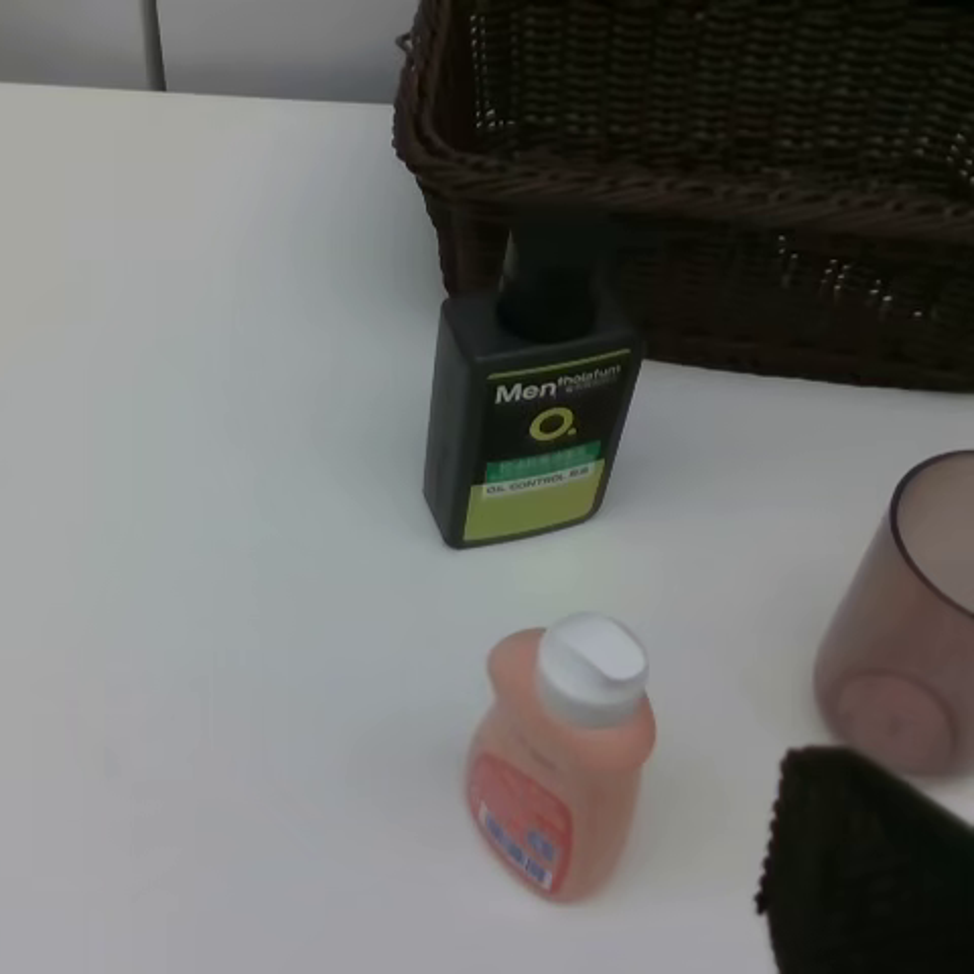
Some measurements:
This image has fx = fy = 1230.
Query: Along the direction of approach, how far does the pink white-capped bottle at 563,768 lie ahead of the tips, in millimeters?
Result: 215 millimeters
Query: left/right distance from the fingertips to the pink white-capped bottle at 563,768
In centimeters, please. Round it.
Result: 7 centimeters right
